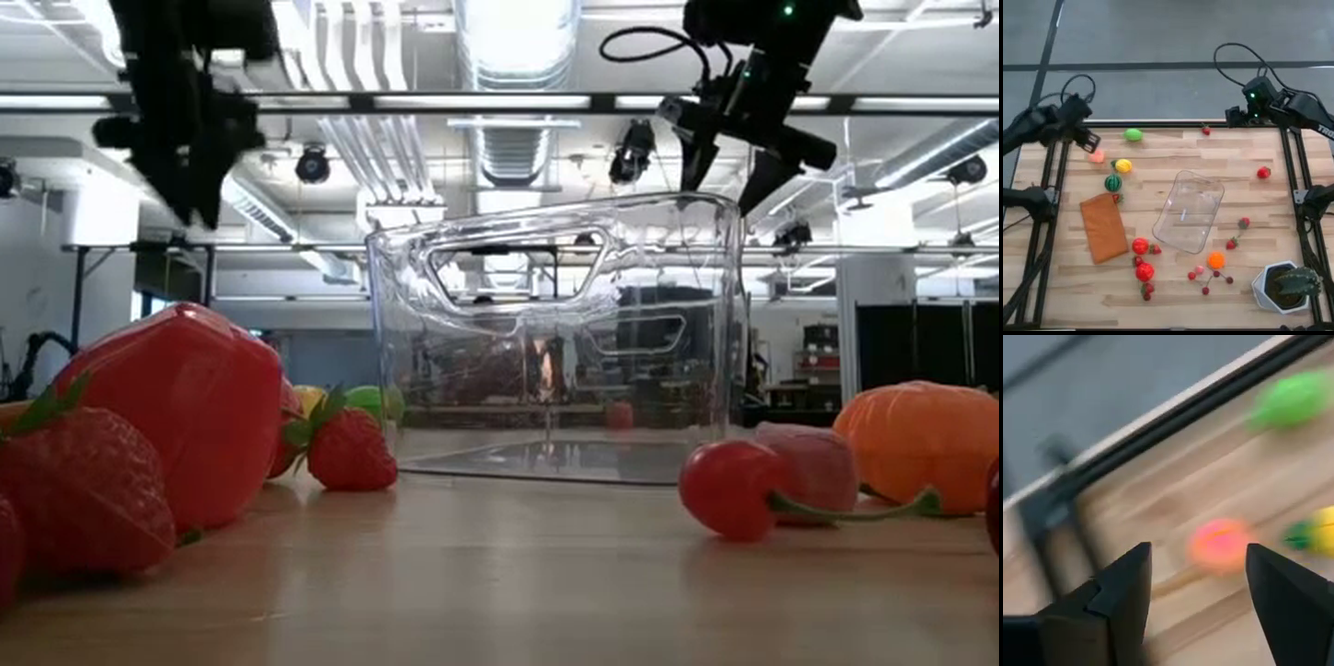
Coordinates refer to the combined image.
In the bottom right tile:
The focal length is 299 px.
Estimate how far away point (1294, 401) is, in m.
0.275
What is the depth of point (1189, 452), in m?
0.335
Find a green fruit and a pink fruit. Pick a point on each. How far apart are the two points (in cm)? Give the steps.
Green fruit: at (1294, 398), depth ≈ 27.4 cm
Pink fruit: at (1219, 544), depth ≈ 29.2 cm
Gap in the image plane ≈ 15.2 cm
Depth gap = 29.2 - 27.4 = 1.8 cm
Total distance = √(gap in the image plane² + depth gap²) = √(15.2² + 1.8²) = 15.3 cm
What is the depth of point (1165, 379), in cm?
132.7
